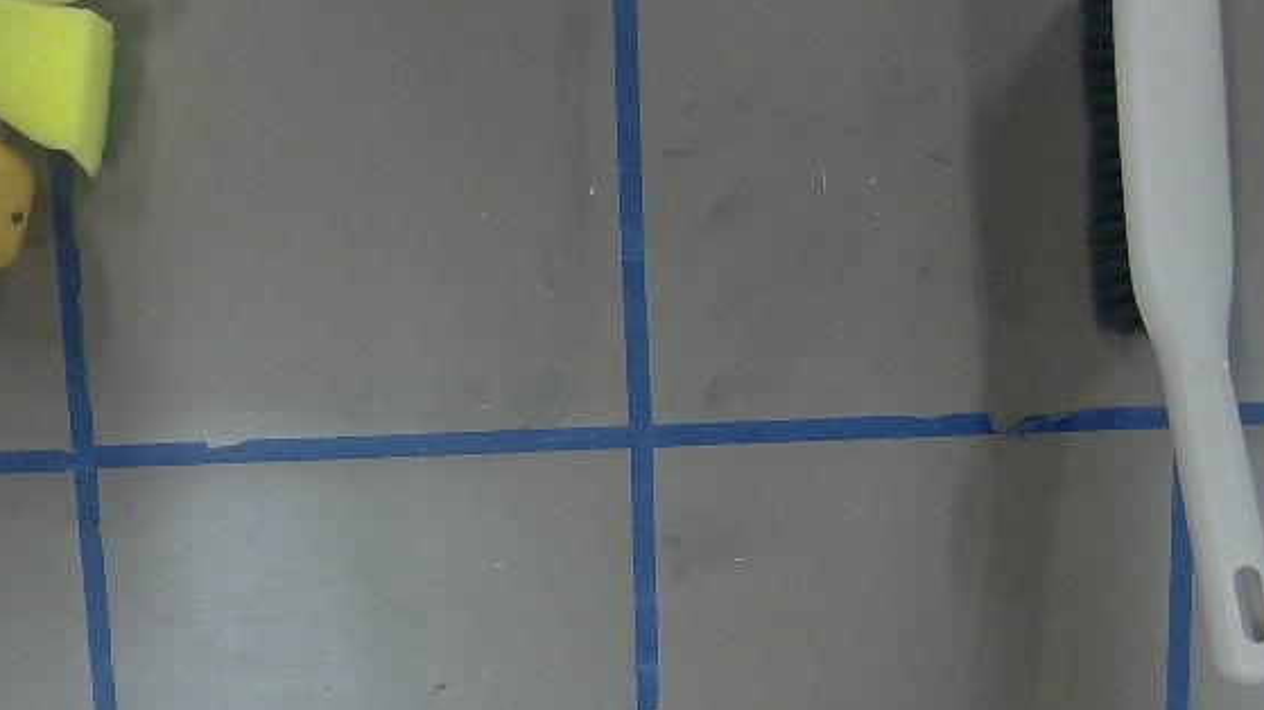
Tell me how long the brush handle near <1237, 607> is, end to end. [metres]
0.122 metres
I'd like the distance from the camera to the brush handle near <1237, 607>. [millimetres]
376 millimetres
